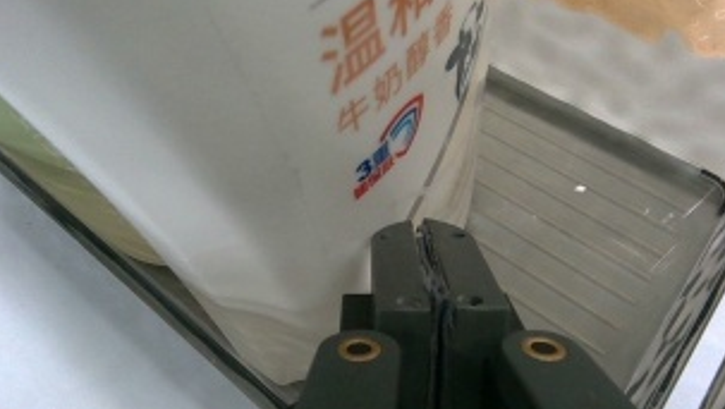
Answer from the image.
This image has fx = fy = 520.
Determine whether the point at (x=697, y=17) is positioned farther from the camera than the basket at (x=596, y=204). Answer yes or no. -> No
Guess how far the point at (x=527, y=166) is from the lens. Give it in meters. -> 0.19 m
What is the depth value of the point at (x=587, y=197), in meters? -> 0.18 m
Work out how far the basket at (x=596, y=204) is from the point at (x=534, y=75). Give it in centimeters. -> 6 cm
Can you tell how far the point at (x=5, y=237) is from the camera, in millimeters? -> 197 mm
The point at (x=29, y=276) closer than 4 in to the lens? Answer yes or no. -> No
